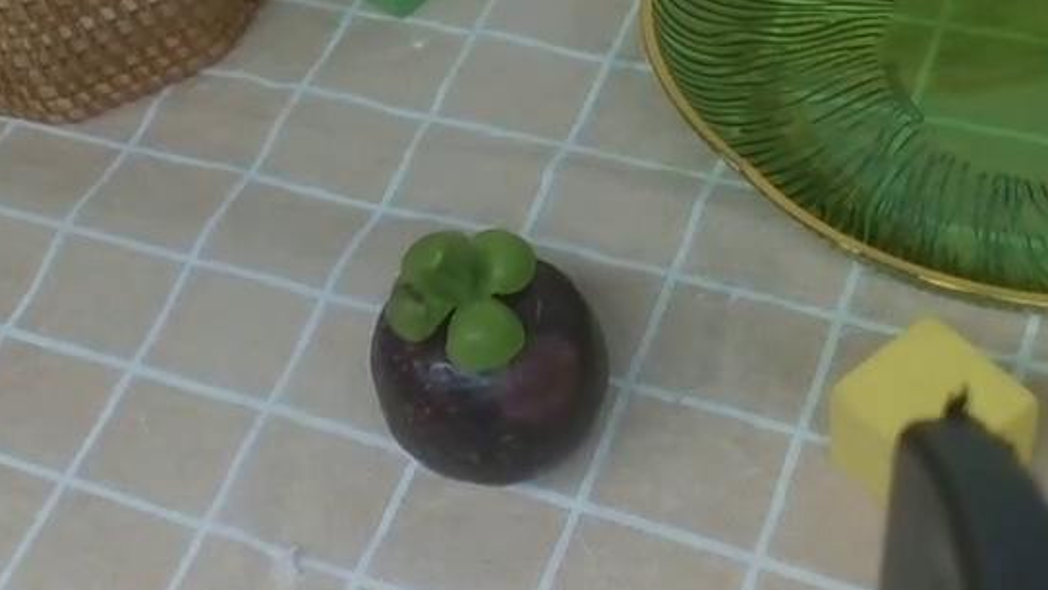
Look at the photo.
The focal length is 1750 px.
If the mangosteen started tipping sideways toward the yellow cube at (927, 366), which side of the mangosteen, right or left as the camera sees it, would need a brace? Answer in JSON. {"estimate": "right"}
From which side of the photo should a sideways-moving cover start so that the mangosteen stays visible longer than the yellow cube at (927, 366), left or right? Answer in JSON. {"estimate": "right"}
